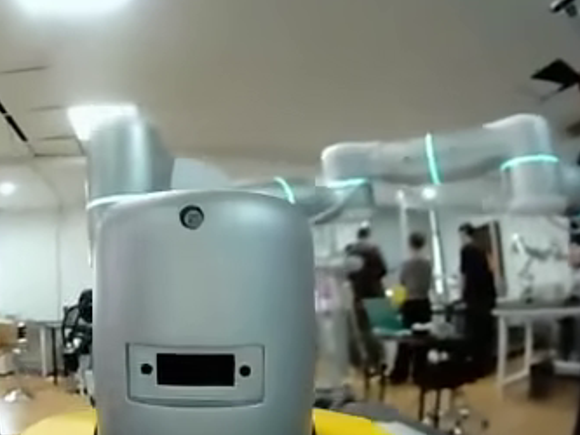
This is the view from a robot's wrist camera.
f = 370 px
Prompt: What's the z-distance of the surface at (30, 416) from the camera?
Response: 2.22 meters

Prompt: Which of the surface at (406, 399) and the surface at (236, 414) is the camera farther from?
Response: the surface at (406, 399)

Prompt: The probe at (201, 329) or the surface at (100, 113), farther from camera?
Response: the surface at (100, 113)

Prompt: depth of the surface at (152, 249)
Response: 0.07 meters

Prompt: the surface at (345, 261) further from lens than the surface at (9, 185)
(yes/no)
Response: no

Prompt: In three-dimensional space, how far apart are the probe at (201, 329) and the surface at (345, 261)?
Response: 2.10 meters

Prompt: What's the as-the-crow-flies distance from the surface at (152, 249) to the surface at (30, 416)?
Response: 3.46 meters

